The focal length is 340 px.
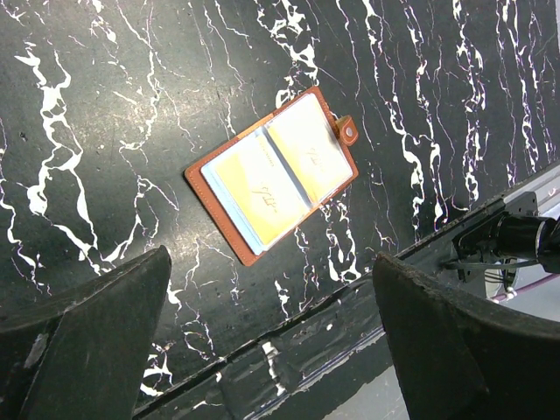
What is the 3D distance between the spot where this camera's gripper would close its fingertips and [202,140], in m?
0.172

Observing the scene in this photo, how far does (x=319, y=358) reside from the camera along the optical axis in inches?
14.56

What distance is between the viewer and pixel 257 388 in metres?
0.337

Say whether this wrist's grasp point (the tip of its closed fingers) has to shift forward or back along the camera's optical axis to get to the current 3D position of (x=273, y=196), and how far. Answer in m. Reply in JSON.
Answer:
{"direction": "forward", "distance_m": 0.166}

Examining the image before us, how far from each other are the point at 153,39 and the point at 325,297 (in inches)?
11.34

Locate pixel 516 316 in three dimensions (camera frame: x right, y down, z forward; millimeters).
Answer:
(57, 24, 79)

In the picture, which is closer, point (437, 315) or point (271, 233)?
point (437, 315)

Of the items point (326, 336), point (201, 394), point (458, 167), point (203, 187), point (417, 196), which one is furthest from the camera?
point (458, 167)

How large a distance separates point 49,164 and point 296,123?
0.203 meters

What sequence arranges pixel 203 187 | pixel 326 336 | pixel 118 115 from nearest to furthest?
pixel 118 115
pixel 203 187
pixel 326 336

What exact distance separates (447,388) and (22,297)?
0.884ft

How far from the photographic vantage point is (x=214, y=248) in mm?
303

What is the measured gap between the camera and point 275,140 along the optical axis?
312 millimetres

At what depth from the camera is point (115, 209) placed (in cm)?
26.2

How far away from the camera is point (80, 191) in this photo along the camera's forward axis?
0.821 ft

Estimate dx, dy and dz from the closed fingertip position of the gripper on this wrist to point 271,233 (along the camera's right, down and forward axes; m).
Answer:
(0.000, 0.000, 0.169)

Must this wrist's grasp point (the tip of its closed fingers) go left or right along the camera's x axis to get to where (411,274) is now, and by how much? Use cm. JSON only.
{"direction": "right", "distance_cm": 4.6}

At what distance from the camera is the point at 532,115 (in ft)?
1.737

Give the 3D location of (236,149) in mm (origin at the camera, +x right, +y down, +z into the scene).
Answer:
(-32, -55, 297)

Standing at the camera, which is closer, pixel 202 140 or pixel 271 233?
pixel 202 140

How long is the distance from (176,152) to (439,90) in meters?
0.336

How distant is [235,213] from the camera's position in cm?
30.1

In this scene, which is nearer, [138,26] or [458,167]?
[138,26]

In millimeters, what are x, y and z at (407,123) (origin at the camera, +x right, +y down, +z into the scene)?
(157, -104, 402)

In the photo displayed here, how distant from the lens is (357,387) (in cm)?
39.7

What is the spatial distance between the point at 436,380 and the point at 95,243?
0.245 meters

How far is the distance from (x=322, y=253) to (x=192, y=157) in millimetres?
164
